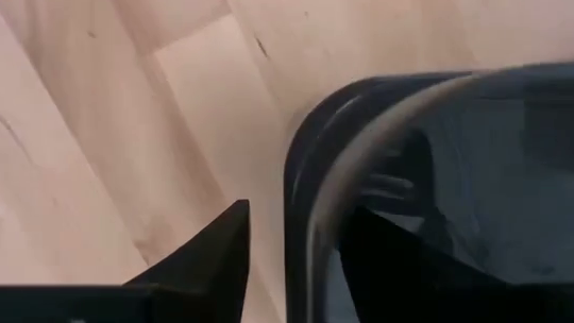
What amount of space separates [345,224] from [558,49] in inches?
5.93

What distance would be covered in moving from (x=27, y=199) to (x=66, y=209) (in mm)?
19

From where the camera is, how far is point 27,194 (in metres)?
0.16

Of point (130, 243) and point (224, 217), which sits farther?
point (130, 243)

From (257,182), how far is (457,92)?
10.4 centimetres

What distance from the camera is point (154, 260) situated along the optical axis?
0.562 feet

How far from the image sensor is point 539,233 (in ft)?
0.61

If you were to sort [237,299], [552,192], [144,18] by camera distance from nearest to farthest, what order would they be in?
[237,299] < [144,18] < [552,192]

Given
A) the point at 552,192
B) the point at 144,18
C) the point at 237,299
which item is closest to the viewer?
the point at 237,299

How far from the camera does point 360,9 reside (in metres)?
0.16

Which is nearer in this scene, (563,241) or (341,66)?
(341,66)

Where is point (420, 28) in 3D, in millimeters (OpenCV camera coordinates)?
(61, -62, 160)

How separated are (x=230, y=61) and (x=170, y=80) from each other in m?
0.03

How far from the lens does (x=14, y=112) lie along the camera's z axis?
0.15m

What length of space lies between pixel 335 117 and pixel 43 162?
0.14 meters

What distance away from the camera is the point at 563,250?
0.619 feet

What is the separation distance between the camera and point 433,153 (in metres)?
0.17

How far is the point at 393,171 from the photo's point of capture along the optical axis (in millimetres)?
169

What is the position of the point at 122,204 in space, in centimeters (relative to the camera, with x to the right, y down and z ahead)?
(-8.1, 2.1, 16.4)

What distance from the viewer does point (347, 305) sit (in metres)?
0.17

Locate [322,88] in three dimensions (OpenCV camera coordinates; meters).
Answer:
(0.016, -0.034, 0.162)

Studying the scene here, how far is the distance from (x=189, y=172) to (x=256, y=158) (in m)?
0.03

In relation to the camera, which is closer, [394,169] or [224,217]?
[224,217]
